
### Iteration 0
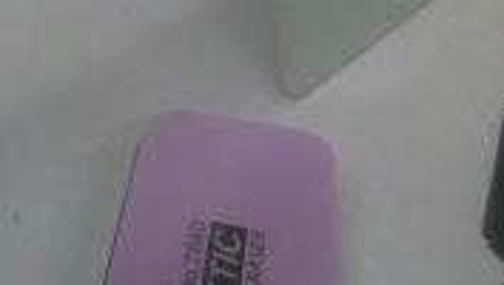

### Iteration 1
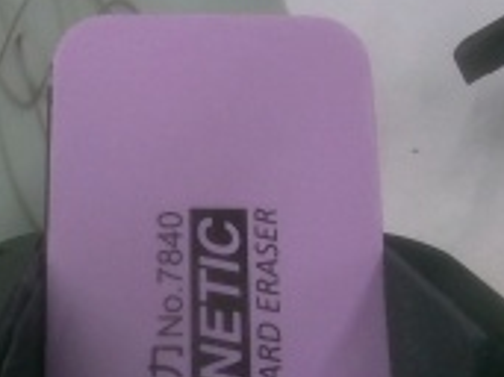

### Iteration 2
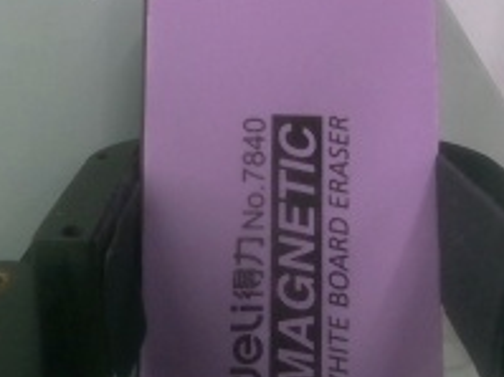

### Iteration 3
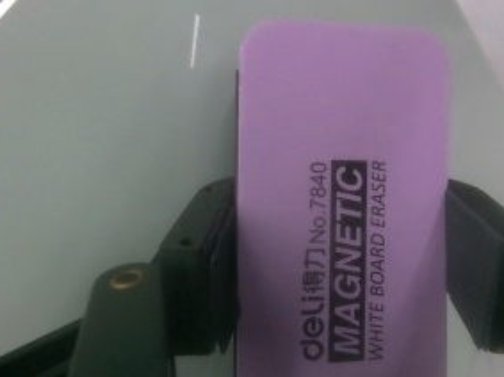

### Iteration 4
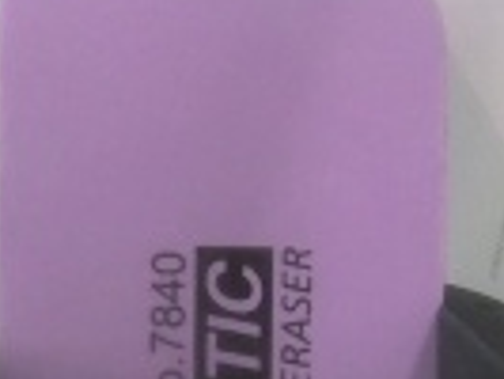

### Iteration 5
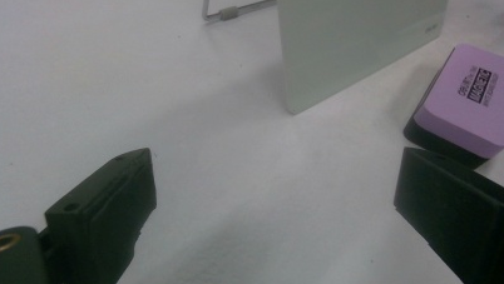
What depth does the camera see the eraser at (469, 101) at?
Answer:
0.179 m.
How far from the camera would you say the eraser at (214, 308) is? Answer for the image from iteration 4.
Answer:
0.079 m.
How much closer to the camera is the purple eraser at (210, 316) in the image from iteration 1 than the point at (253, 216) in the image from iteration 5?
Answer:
0.068 m.
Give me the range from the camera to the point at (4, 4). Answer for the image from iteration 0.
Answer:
0.216 m.
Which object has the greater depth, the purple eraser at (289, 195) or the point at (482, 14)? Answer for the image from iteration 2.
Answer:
The point at (482, 14).
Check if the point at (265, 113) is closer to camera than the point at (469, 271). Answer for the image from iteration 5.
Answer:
No.
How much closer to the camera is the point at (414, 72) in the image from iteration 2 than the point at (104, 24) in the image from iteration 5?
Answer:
0.168 m.
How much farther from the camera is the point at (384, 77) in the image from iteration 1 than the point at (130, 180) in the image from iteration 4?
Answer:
0.353 m.
